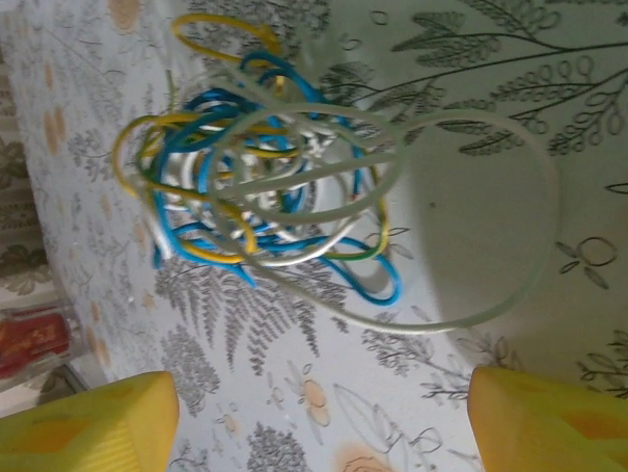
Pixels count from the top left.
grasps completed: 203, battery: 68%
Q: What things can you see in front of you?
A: I can see a tangle of blue, yellow and white wires on a patterned cloth, my two yellow gripper fingers, and something red at the left edge.
Q: Farther one, the spot at pixel (297,188) or the worktop @ (461,226)? Answer in a sentence.
A: Of the spot at pixel (297,188) and the worktop @ (461,226), the one with the larger depth is the spot at pixel (297,188).
Q: What's the range from the camera to the spot at pixel (141,250) (cm)? Answer in a sentence.
A: The spot at pixel (141,250) lies at roughly 24.7 cm from the camera.
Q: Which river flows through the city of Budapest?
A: The Danube flows through Budapest.
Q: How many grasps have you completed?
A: 203 grasps
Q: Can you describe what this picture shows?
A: A yellow two-fingered gripper points towards a messy bundle of coloured wires lying on a light surface printed with leaves and orange fruit or flowers.
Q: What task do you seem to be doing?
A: Probably picking up tangled wires.
